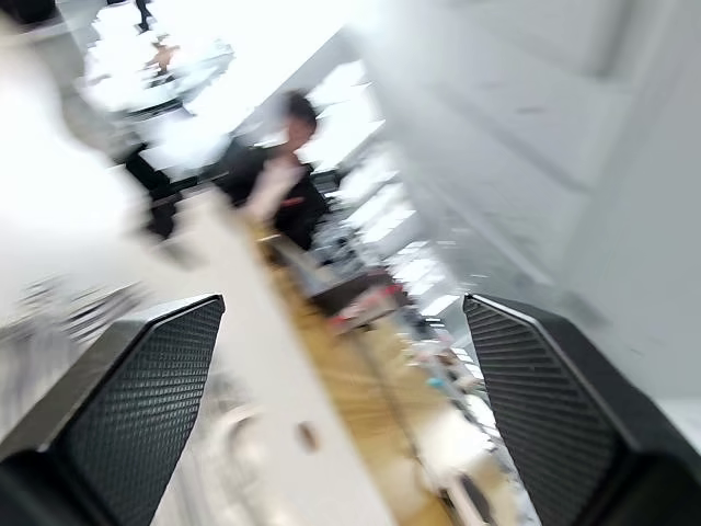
So how far away from us is the spot at pixel (x=516, y=438) in this picture?
7.6 cm.
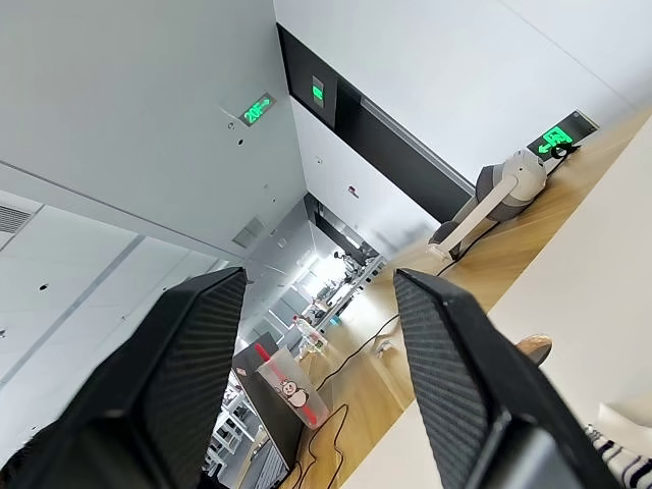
So how far away from us is the spot at pixel (x=160, y=329) in this picture?
6.5 cm.
